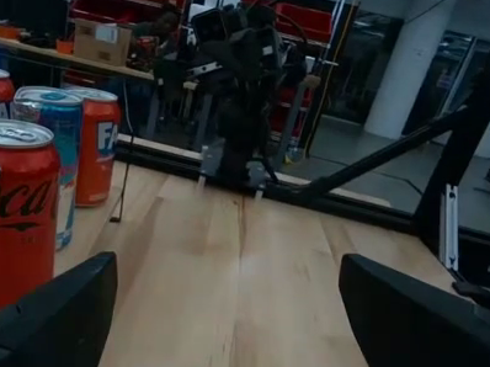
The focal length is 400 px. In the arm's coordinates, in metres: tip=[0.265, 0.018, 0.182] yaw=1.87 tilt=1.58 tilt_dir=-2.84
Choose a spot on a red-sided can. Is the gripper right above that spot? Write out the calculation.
Red-sided can: pixel (101, 107)
Going straight down, the gripper lands: below the image
Gap right in the image ≈ -0.105 m
Gap up in the image ≈ 0.313 m
Image right, in the arm's axes = (cos(yaw), sin(yaw)) = (cos(1.87), sin(1.87)) = (-0.295, 0.956)
Image up, in the arm's axes = (-sin(yaw), cos(yaw)) = (-0.956, -0.295)
Move = gap right × image right + gap up × image up = -0.105 × (-0.295, 0.956) + 0.313 × (-0.956, -0.295) = (-0.268, -0.193) m
Target = tip + move = (0.265, 0.018) + (-0.268, -0.193) = (-0.003, -0.175) m
Length of the move = √((-0.268)² + (-0.193)²) = 0.330 m
Lined up (within 0.02 m)? 0.330 ≥ 0.02, so no
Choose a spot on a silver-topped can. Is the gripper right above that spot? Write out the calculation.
Silver-topped can: pixel (47, 106)
Going straight down, the gripper lands: below the image
Gap right in the image ≈ -0.124 m
Gap up in the image ≈ 0.211 m
Image right, in the arm's axes = (cos(yaw), sin(yaw)) = (cos(1.87), sin(1.87)) = (-0.295, 0.956)
Image up, in the arm's axes = (-sin(yaw), cos(yaw)) = (-0.956, -0.295)
Move = gap right × image right + gap up × image up = -0.124 × (-0.295, 0.956) + 0.211 × (-0.956, -0.295) = (-0.165, -0.181) m
Target = tip + move = (0.265, 0.018) + (-0.165, -0.181) = (0.100, -0.163) m
Length of the move = √((-0.165)² + (-0.181)²) = 0.245 m
Lined up (within 0.02 m)? 0.245 ≥ 0.02, so no
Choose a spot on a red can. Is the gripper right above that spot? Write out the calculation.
Red can: pixel (3, 158)
Going straight down, the gripper lands: below the image
Gap right in the image ≈ -0.118 m
Gap up in the image ≈ 0.125 m
Image right, in the arm's axes = (cos(yaw), sin(yaw)) = (cos(1.87), sin(1.87)) = (-0.295, 0.956)
Image up, in the arm's axes = (-sin(yaw), cos(yaw)) = (-0.956, -0.295)
Move = gap right × image right + gap up × image up = -0.118 × (-0.295, 0.956) + 0.125 × (-0.956, -0.295) = (-0.085, -0.150) m
Target = tip + move = (0.265, 0.018) + (-0.085, -0.150) = (0.180, -0.132) m
Length of the move = √((-0.085)² + (-0.150)²) = 0.172 m
Lined up (within 0.02 m)? 0.172 ≥ 0.02, so no
